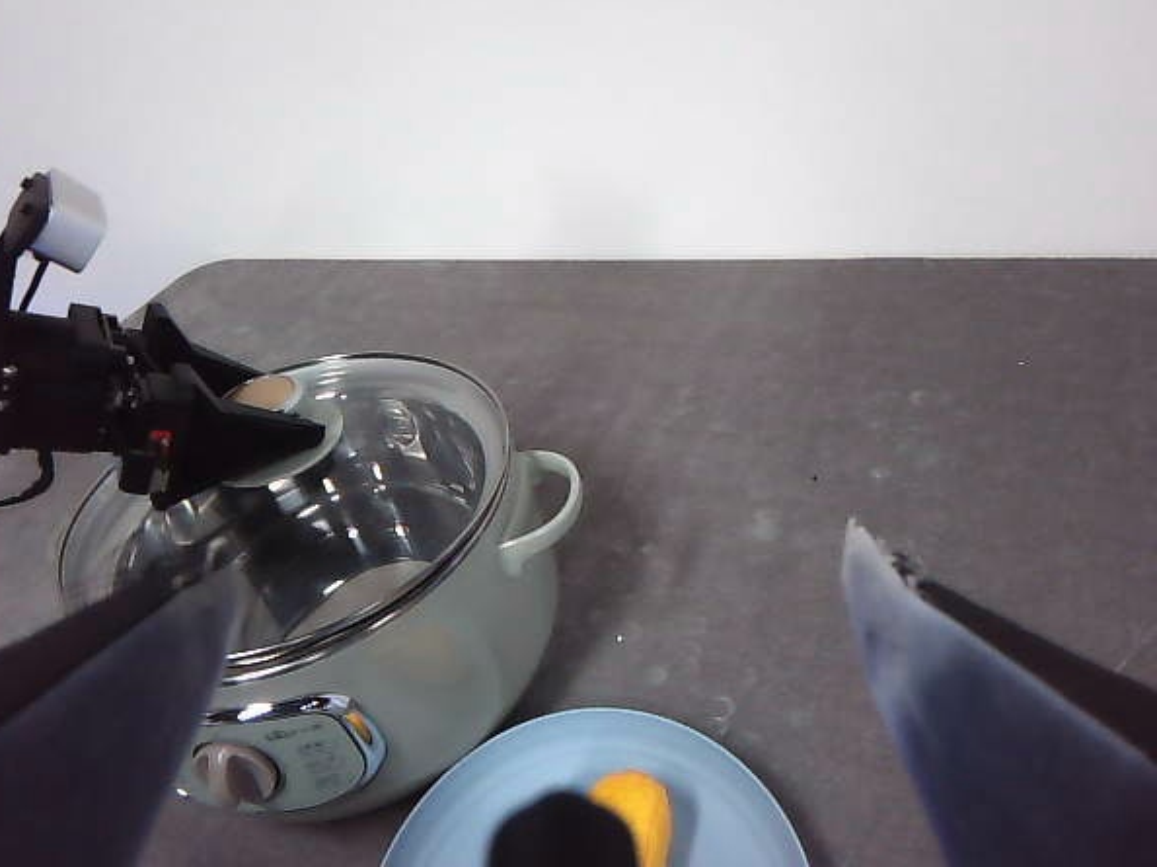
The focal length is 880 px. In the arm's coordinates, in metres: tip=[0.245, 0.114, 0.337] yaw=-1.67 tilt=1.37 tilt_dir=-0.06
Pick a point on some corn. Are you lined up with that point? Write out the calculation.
Corn: pixel (632, 793)
Going straight down, the gripper lands: below the image
Offset right in the image ≈ -0.009 m
Offset up in the image ≈ 0.139 m
Image right, in the arm's axes = (cos(yaw), sin(yaw)) = (cos(-1.67), sin(-1.67)) = (-0.099, -0.995)
Image up, in the arm's axes = (-sin(yaw), cos(yaw)) = (0.995, -0.099)
Move = offset right × image right + offset up × image up = -0.009 × (-0.099, -0.995) + 0.139 × (0.995, -0.099) = (0.139, -0.005) m
Target = tip + move = (0.245, 0.114) + (0.139, -0.005) = (0.384, 0.109) m
Distance to move = √(0.139² + (-0.005)²) = 0.139 m
Lined up (within 0.02 m)? 0.139 ≥ 0.02, so no
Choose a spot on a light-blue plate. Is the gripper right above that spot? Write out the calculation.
Light-blue plate: pixel (725, 819)
Going straight down, the gripper lands: below the image
Offset right in the image ≈ 0.032 m
Offset up in the image ≈ 0.142 m
Image right, in the arm's axes = (cos(yaw), sin(yaw)) = (cos(-1.67), sin(-1.67)) = (-0.099, -0.995)
Image up, in the arm's axes = (-sin(yaw), cos(yaw)) = (0.995, -0.099)
Move = offset right × image right + offset up × image up = 0.032 × (-0.099, -0.995) + 0.142 × (0.995, -0.099) = (0.138, -0.046) m
Target = tip + move = (0.245, 0.114) + (0.138, -0.046) = (0.383, 0.068) m
Distance to move = √(0.138² + (-0.046)²) = 0.145 m
Lined up (within 0.02 m)? 0.145 ≥ 0.02, so no
